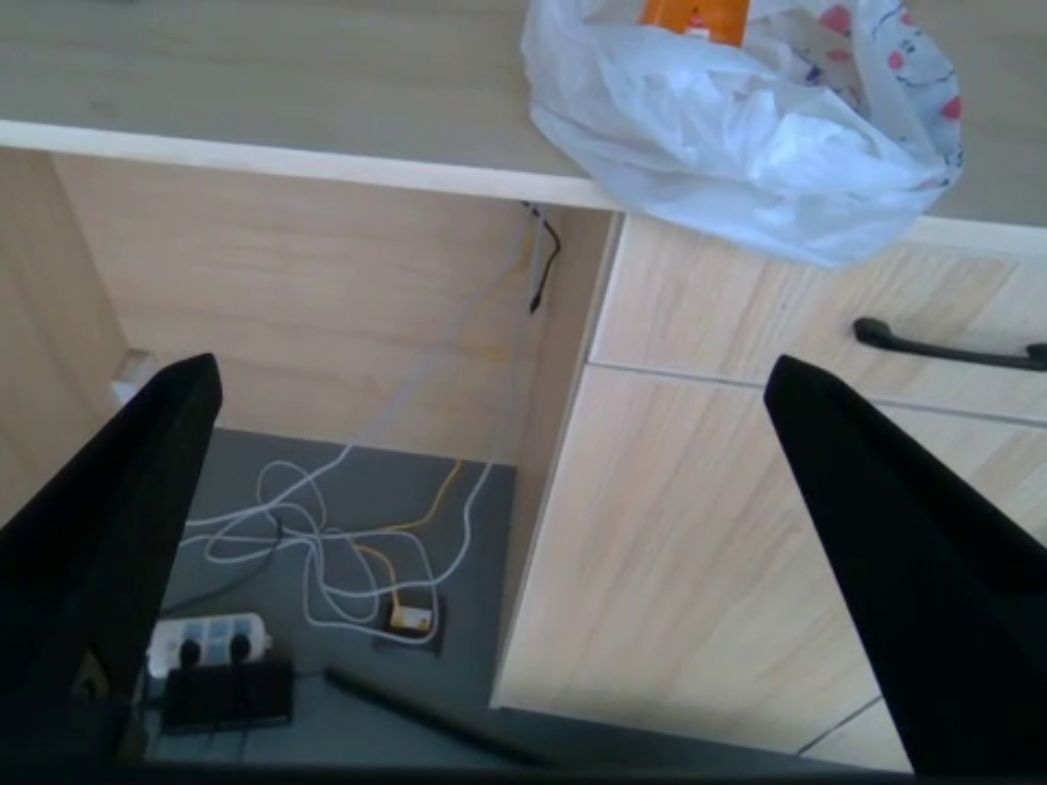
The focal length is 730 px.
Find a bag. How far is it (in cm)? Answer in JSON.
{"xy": [742, 110], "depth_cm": 32.0}
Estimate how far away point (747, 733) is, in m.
1.00
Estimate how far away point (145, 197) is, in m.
1.01
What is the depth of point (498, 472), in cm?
135.5
